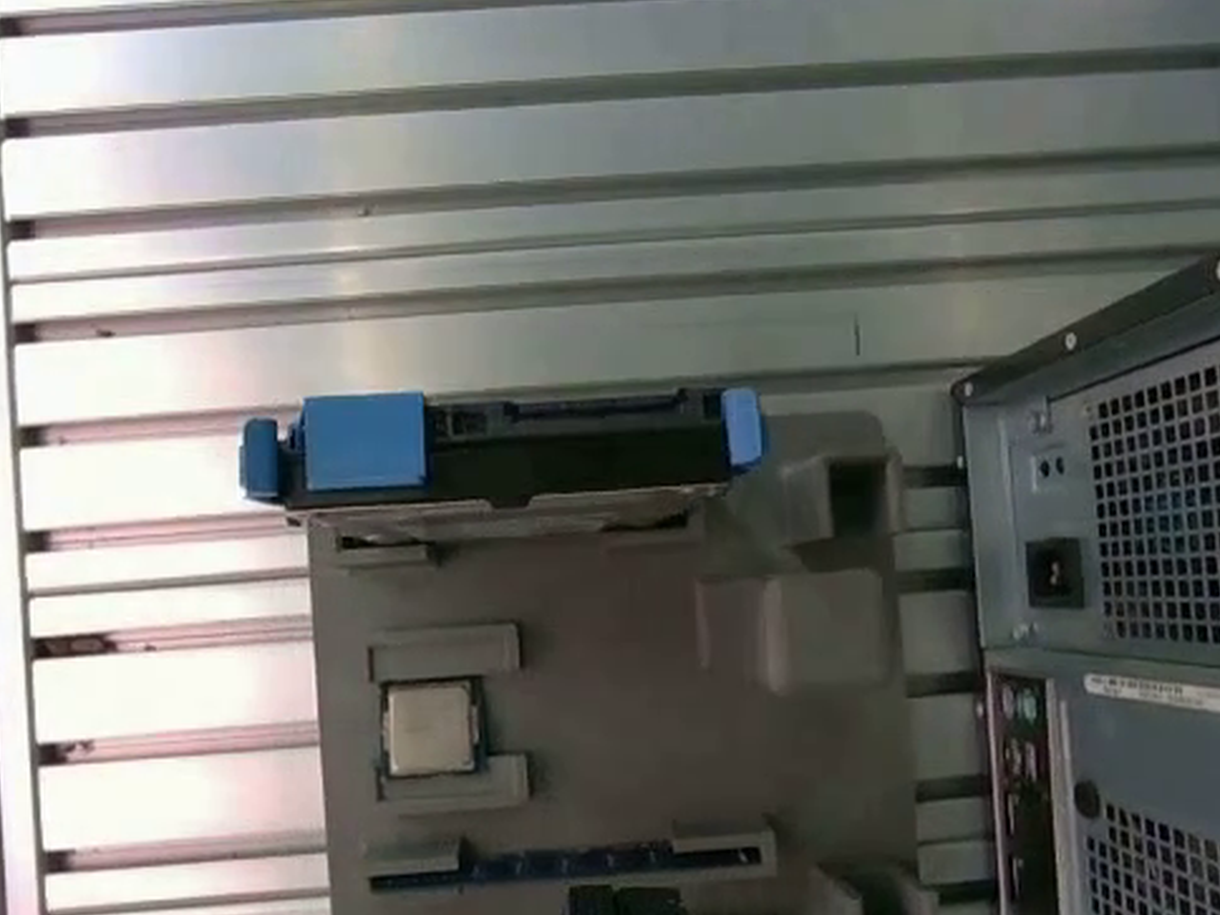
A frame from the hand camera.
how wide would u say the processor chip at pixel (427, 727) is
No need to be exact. Somewhere near 3 cm.
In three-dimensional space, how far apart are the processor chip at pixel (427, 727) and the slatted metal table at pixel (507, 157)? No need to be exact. Looks like 22 cm.
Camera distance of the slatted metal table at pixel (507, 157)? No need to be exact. About 39 cm from the camera.
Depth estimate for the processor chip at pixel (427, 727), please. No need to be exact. It's roughly 36 cm from the lens.
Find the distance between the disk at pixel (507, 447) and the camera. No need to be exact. Roughly 22 cm.
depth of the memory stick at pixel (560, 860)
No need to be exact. 36 cm from the camera.
